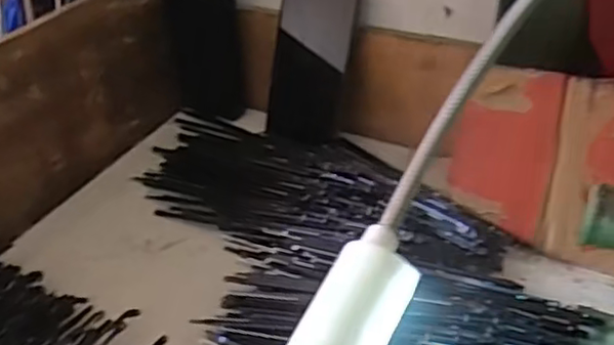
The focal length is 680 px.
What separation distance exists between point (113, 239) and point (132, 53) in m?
0.199

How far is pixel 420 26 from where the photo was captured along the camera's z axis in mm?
599

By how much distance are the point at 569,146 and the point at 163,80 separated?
0.412 m

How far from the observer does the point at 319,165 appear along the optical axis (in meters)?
0.590

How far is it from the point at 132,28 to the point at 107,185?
0.509 feet

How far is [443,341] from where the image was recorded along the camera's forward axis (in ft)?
1.393

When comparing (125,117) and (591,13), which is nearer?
(591,13)

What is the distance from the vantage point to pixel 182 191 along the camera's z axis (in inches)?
23.73

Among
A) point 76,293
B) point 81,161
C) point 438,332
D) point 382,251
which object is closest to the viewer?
point 382,251

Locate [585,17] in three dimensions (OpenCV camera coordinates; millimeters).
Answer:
(180, -100, 463)

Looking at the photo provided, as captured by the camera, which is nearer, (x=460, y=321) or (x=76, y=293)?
(x=460, y=321)

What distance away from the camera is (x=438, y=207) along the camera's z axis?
545 millimetres

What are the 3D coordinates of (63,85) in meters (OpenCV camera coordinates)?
(-0.211, -0.076, 0.580)

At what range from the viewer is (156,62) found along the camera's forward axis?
686mm

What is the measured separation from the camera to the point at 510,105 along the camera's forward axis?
1.589 feet

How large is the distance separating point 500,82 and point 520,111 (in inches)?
0.98

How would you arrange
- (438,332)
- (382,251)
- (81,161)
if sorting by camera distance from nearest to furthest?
(382,251), (438,332), (81,161)

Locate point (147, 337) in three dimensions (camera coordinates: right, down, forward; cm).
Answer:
(-11.0, 11.4, 45.6)

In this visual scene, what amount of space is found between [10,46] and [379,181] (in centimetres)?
31.5

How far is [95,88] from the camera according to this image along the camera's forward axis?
616 mm

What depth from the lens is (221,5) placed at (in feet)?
2.113

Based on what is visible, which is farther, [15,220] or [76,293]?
[15,220]

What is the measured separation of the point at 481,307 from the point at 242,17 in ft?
1.209
